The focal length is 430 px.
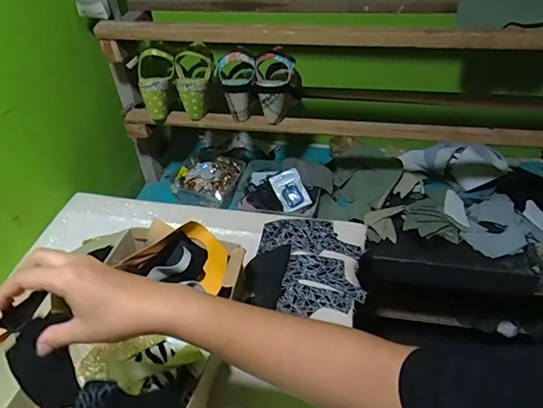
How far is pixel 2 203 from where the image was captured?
2.356ft

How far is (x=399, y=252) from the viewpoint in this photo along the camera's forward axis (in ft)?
3.047

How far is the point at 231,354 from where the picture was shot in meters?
0.349

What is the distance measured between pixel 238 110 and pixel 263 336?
24.08 inches

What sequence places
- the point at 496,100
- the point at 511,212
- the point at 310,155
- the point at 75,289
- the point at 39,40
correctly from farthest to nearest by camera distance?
the point at 310,155
the point at 511,212
the point at 496,100
the point at 39,40
the point at 75,289

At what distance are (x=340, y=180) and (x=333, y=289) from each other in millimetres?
425

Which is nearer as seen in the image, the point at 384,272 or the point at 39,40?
the point at 39,40

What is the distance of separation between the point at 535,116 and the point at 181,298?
0.883 m

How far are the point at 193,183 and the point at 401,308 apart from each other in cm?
70.1

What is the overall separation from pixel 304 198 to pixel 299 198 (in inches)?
0.47

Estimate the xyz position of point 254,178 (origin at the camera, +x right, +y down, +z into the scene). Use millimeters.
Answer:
(-43, -66, 1091)

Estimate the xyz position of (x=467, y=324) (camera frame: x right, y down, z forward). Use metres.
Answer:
(0.565, 0.349, 1.232)

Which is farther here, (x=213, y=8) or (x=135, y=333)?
(x=213, y=8)

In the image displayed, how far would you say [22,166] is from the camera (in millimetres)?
757

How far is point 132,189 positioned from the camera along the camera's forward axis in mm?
1148

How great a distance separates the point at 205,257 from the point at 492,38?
55.2cm

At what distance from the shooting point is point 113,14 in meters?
0.864

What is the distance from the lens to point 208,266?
65.1cm

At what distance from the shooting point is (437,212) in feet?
3.251

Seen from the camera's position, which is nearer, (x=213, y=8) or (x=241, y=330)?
(x=241, y=330)

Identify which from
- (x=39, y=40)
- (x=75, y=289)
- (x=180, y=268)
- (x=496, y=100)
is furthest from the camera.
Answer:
(x=496, y=100)

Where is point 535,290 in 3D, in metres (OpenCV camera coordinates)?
(0.546, 0.179, 0.884)

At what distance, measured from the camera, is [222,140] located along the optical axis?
1.268 meters
